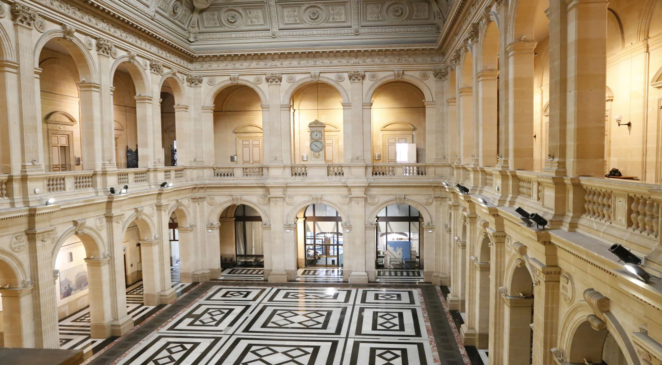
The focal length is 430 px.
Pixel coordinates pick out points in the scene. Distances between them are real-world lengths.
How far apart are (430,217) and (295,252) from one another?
6952 mm

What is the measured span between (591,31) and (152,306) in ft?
59.2

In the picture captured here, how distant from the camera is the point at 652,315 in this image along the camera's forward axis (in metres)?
4.48

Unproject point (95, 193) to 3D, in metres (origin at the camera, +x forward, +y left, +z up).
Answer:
(14.30, 7.87, -0.36)

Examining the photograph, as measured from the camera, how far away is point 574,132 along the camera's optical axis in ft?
22.6

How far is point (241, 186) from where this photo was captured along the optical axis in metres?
21.4

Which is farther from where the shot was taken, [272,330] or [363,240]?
[363,240]

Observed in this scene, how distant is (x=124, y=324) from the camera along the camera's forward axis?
1538 centimetres

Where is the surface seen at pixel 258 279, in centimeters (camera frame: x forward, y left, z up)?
(2219, 375, -503)

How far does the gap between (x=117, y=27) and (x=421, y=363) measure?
1543 centimetres

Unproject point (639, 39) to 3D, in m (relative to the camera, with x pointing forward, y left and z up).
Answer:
(9.92, -7.15, 3.32)

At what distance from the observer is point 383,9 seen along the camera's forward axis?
20609 mm

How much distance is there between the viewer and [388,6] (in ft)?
67.3

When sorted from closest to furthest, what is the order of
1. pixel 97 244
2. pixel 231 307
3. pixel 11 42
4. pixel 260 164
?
1. pixel 11 42
2. pixel 97 244
3. pixel 231 307
4. pixel 260 164

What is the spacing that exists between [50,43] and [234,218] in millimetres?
12833

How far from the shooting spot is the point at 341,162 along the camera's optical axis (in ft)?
77.0

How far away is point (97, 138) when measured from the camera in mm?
14492

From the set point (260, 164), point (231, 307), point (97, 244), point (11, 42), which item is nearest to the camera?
point (11, 42)

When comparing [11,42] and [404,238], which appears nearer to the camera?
[11,42]

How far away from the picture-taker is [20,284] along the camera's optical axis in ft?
37.6

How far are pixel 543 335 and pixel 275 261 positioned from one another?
1546cm

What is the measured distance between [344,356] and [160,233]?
377 inches
